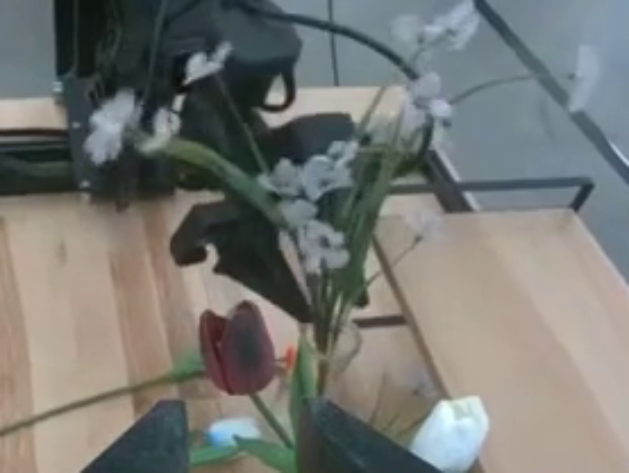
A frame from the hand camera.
Q1. Of the point at (341, 62) and the point at (618, 344), which is a longer way from the camera?
A1. The point at (341, 62).

Q2. The point at (364, 3) and the point at (137, 467): which one is nearer to the camera?
A2. The point at (137, 467).

Q3. How far from the camera would you say the point at (489, 123) is? Measure in cm. Say it as you would aloud.
A3. Two hundred sixty-four centimetres.

